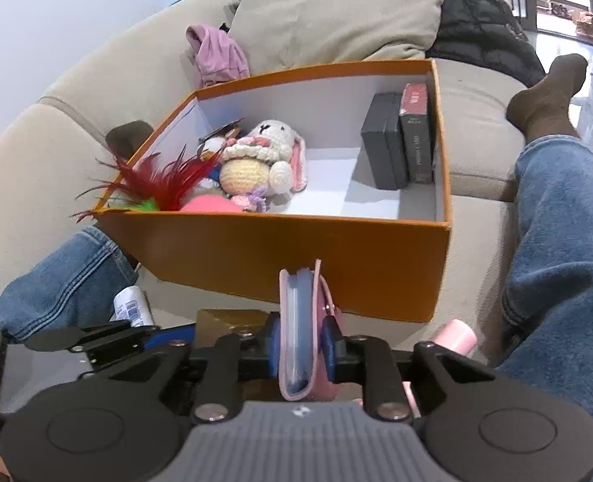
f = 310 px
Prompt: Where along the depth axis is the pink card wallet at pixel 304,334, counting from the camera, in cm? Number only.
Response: 12.4

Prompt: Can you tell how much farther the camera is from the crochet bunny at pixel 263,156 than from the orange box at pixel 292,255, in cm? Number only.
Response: 10.4

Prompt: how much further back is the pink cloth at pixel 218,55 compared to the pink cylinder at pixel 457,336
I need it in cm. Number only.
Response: 32.0

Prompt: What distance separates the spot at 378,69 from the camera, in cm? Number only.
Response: 26.8

